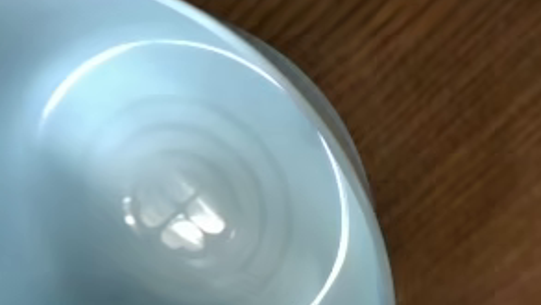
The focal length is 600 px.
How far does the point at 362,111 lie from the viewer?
0.459ft

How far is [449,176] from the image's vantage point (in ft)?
0.452

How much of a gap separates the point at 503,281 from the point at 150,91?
0.324 feet

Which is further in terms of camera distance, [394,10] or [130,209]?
[130,209]

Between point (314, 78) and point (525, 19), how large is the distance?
0.163 feet

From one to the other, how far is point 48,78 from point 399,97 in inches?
3.31

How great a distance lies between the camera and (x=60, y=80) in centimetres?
15.7

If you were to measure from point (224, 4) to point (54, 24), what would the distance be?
37mm

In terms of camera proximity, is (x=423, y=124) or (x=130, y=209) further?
(x=130, y=209)

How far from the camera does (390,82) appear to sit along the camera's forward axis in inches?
5.35

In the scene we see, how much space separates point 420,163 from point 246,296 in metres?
0.060

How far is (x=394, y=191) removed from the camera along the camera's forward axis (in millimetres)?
143

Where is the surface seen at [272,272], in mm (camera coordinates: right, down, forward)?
(1, 31, 160)

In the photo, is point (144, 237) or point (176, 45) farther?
point (144, 237)

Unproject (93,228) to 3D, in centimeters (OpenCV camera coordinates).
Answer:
(-4.7, 2.0, 17.2)

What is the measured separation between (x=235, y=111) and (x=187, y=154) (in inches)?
0.70

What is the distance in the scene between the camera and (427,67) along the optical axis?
0.132 meters

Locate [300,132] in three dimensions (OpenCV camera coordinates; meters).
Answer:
(0.008, -0.005, 0.146)

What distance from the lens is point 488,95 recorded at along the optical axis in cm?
12.9

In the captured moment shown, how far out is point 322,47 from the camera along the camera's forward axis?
13.9cm

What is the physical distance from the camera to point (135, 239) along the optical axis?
17.0 centimetres
